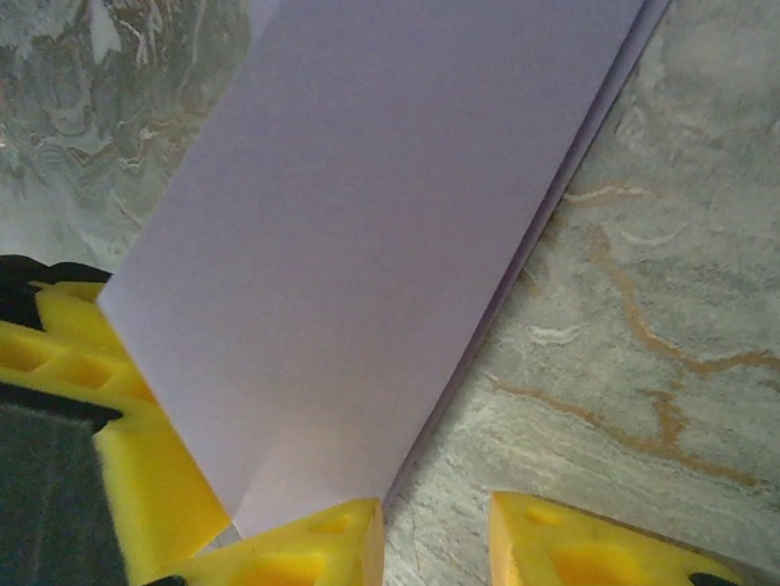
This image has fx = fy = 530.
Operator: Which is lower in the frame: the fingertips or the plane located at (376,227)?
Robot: The fingertips
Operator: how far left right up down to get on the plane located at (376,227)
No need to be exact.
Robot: 11 millimetres left, 48 millimetres up
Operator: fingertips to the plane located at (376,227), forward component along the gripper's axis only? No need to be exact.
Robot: About 20 millimetres
